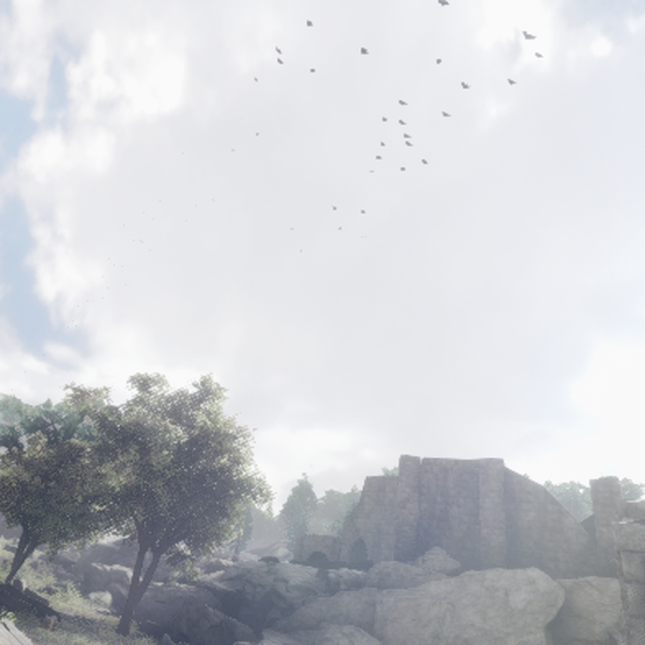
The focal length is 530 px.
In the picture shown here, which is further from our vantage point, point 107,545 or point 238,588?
point 107,545

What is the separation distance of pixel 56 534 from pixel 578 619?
27309 millimetres

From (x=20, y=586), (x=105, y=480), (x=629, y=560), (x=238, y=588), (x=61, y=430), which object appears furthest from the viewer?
(x=61, y=430)

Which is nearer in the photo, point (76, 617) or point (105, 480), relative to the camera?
point (105, 480)

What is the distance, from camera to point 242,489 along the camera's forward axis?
2793cm

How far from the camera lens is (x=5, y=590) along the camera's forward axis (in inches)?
832

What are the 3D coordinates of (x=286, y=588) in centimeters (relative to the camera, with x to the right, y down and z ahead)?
(-239, 1617, 3105)

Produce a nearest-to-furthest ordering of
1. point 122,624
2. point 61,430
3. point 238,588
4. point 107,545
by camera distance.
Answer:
point 122,624 < point 238,588 < point 61,430 < point 107,545

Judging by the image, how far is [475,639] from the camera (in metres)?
23.1

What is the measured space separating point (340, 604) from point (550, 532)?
11.7m

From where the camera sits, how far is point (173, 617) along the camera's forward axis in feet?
92.8

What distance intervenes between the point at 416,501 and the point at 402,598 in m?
7.05

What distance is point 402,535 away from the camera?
3190 cm

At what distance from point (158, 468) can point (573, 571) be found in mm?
21360

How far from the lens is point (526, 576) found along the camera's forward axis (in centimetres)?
2474

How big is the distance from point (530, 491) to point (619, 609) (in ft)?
28.6

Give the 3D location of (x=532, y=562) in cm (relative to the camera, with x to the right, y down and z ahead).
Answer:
(1058, 1275, 2919)

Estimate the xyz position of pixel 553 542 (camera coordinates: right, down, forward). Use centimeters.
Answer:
(1166, 1172, 2936)

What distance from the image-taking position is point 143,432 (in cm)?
2399

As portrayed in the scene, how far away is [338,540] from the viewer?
50564 mm

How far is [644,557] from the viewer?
883 cm

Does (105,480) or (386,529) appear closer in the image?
(105,480)

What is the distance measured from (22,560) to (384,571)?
801 inches
